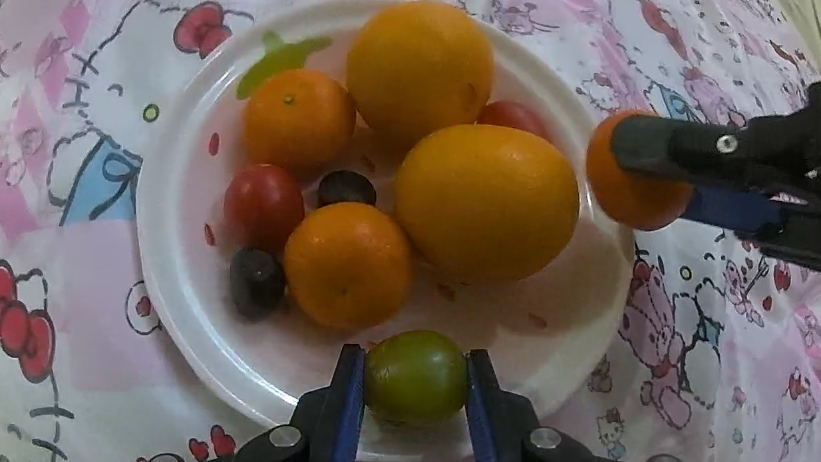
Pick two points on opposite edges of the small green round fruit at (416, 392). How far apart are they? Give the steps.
Physical span ≈ 2.8 cm
Opposite edges: (416, 331), (416, 426)
Span in pixels = 426 − 331 = 95 px
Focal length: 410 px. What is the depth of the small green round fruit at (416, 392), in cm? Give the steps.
Distance from the camera = focal length × physical span / span in pixels = 410 × 2.8 / 95 = 12.1 cm
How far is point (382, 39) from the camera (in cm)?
13.3
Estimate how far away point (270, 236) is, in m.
0.13
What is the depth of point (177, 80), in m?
0.15
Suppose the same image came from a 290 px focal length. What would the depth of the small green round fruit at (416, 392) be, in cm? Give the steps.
Distance from the camera = focal length × physical span / span in pixels = 290 × 2.8 / 95 = 8.5 cm
